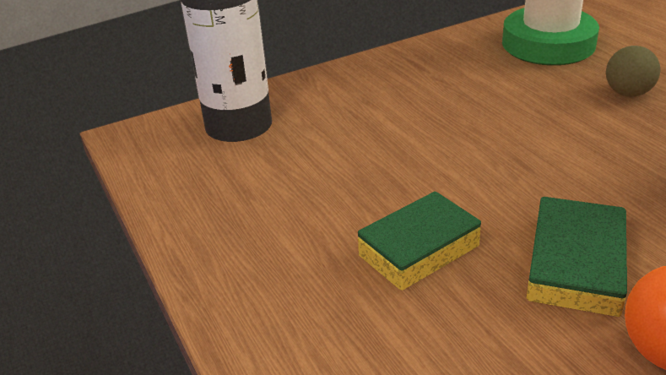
Camera distance of the point at (244, 22)? Answer in m. A rough figure will do. Digits only.
0.70
distance the point at (609, 251) and the sponge at (419, 239)
Answer in m. A rough figure will do. Digits only.
0.15
Depth estimate for the point at (556, 293), please. Answer in m. A rough figure will do. Digits only.
0.54
closest to cam between the ball at (633, 71) and the sponge at (419, 239)?
sponge
Nearer to camera: the point at (170, 266), or the point at (238, 43)?
point at (170, 266)
How far from the camera would you say the point at (414, 243) is? Answer in m. A rough figure will do. Digits only.
0.57
